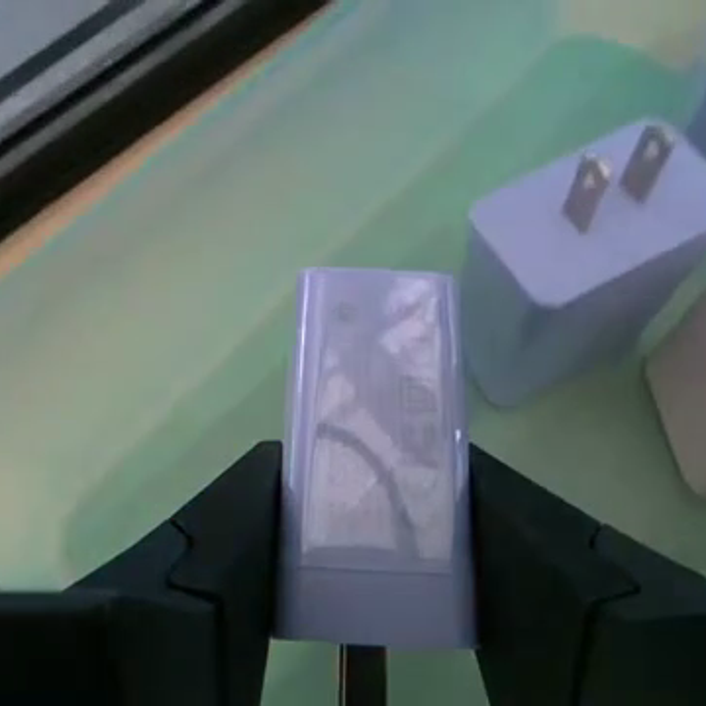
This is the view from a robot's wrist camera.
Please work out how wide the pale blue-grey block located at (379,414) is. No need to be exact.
3 cm

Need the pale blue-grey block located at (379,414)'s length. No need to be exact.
5 cm

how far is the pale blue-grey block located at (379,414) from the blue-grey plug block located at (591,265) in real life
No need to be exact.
5 cm

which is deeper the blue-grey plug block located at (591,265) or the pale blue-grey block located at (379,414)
The blue-grey plug block

